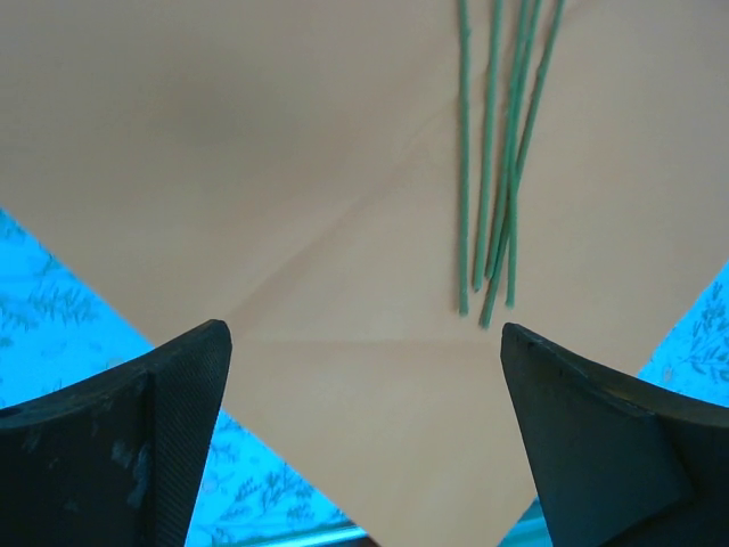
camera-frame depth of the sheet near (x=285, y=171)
255 millimeters
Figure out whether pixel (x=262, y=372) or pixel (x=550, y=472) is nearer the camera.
Pixel (x=550, y=472)
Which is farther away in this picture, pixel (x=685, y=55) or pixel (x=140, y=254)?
Pixel (x=685, y=55)
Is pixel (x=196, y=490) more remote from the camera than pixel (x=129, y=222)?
No
